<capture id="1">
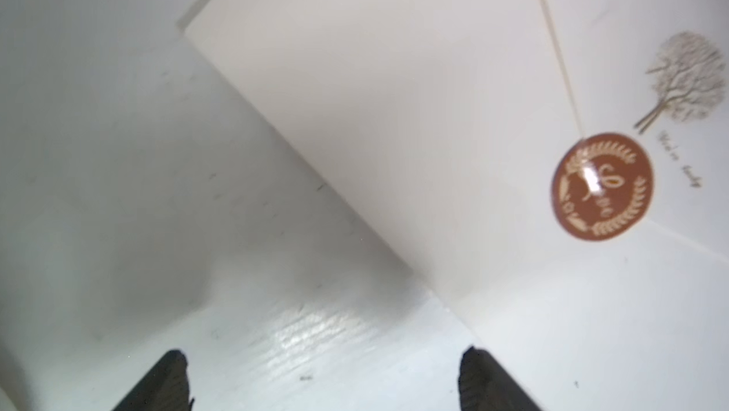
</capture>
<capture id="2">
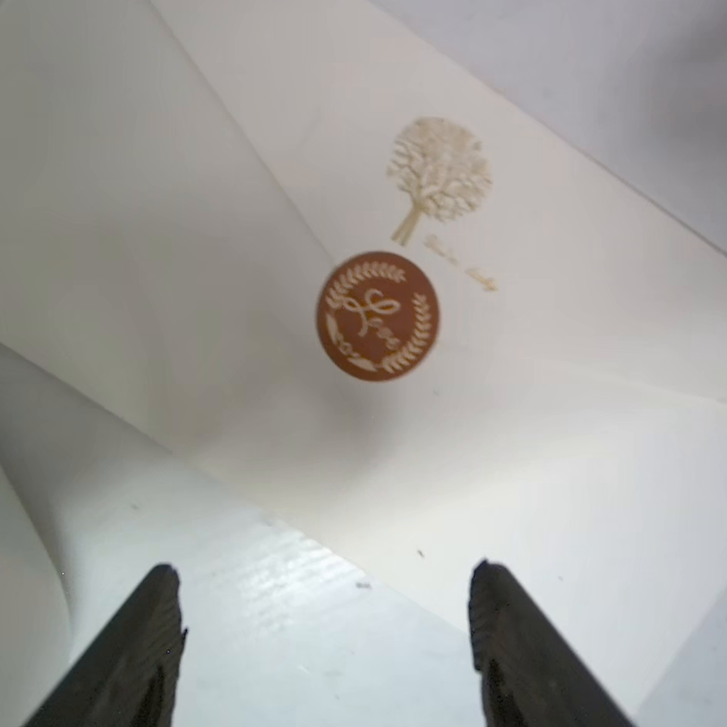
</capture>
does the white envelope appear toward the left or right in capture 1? Right.
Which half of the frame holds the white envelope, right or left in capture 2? Left.
